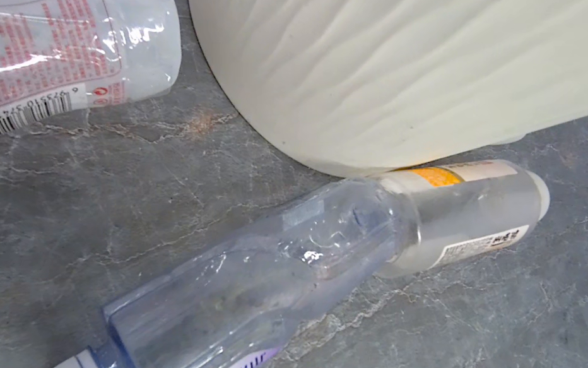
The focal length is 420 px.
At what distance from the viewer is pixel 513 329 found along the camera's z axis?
349 millimetres

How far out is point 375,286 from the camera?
286 millimetres

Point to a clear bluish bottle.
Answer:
(214, 320)

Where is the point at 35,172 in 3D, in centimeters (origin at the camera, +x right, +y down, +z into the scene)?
(-12.4, -0.5, 18.9)

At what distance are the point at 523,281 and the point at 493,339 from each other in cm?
6.2

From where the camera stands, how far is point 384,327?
28.2cm

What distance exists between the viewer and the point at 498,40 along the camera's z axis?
0.152 metres

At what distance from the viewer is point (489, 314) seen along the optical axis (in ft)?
1.111

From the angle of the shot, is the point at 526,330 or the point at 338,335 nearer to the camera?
the point at 338,335

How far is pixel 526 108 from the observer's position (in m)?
0.183

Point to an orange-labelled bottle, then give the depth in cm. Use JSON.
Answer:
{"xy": [471, 228], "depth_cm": 26.4}

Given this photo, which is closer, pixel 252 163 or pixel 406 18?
pixel 406 18

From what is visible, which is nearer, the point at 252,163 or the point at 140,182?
the point at 140,182

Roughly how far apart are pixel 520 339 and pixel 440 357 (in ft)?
0.293

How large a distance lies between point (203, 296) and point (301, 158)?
0.393 feet

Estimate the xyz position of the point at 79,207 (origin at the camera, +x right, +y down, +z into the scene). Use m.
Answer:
(-0.106, 0.011, 0.197)

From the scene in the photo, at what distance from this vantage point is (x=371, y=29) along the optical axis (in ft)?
0.552

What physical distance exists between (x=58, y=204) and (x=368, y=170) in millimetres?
177

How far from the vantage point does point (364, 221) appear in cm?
22.4
